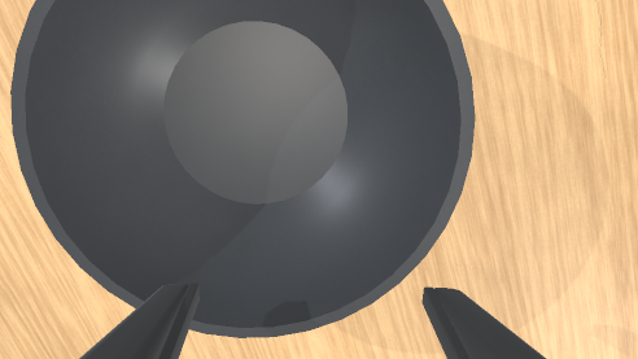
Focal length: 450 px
<question>How far is the bowl near (244, 123) from where the picture was taken? No need to be exact.</question>
<answer>Depth: 128 mm.</answer>
<question>distance camera pixel (585, 96)
No need to be exact.</question>
<answer>It's 135 mm away.</answer>
<question>Determine whether pixel (601, 40) is located at a distance greater than 80 mm from the camera. Yes or no?</question>
<answer>yes</answer>
